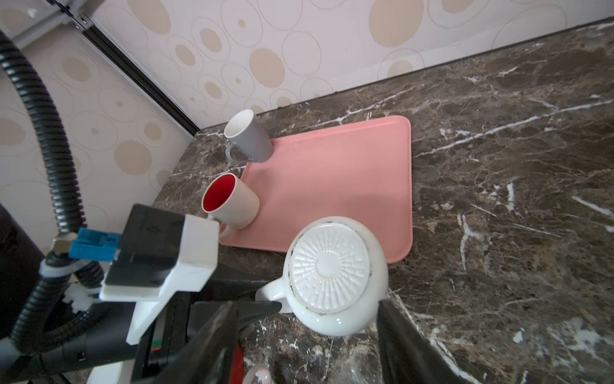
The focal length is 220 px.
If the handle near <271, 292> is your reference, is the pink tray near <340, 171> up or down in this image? up
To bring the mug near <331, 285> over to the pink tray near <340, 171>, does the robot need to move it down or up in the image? up
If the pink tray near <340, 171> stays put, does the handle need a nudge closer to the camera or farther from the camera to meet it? farther
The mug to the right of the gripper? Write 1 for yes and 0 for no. 1
